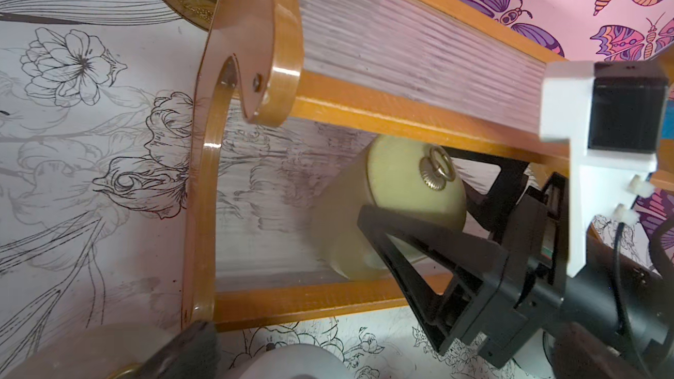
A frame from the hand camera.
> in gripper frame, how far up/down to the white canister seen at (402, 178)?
2.2cm down.
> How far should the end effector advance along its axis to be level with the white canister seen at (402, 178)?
11.4cm.
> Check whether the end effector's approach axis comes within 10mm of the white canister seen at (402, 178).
no
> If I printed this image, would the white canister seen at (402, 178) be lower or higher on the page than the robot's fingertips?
Higher.
